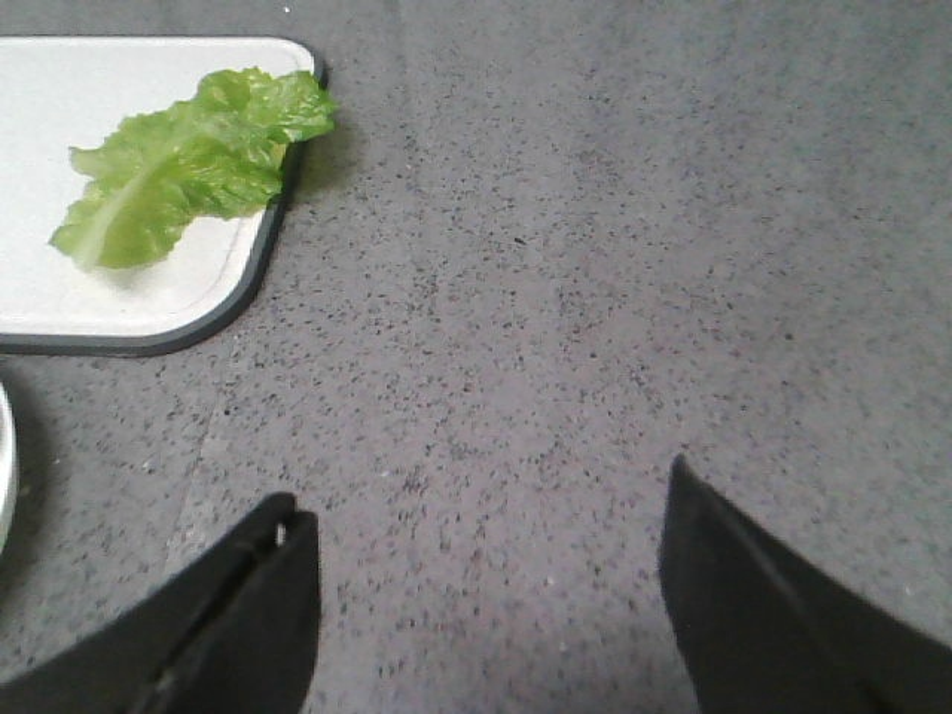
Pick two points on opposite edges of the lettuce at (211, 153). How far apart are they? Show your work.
Real size ≈ 15.0 cm
Edges: (50, 239), (328, 92)
Size in pixels = sqrt((328 - 50)^2 + (239 - 92)^2) = 314 px
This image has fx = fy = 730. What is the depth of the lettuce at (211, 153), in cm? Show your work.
Depth = focal length * real size / size in pixels = 730 * 15.0 / 314 = 34.9 cm
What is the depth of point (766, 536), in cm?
9.4
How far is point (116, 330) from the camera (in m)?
0.317
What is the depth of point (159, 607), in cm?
8.0
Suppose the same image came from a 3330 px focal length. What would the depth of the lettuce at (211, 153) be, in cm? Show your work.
Depth = focal length * real size / size in pixels = 3330 * 15.0 / 314 = 159.1 cm
